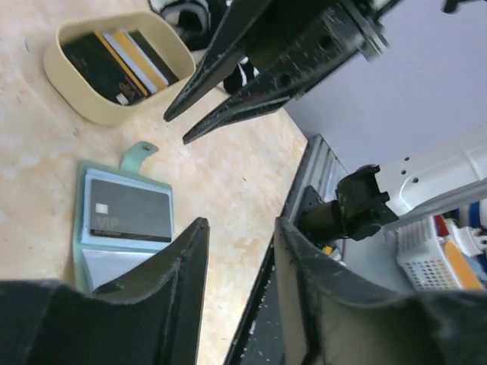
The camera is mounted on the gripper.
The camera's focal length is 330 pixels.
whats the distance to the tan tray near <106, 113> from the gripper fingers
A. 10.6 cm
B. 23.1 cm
B.
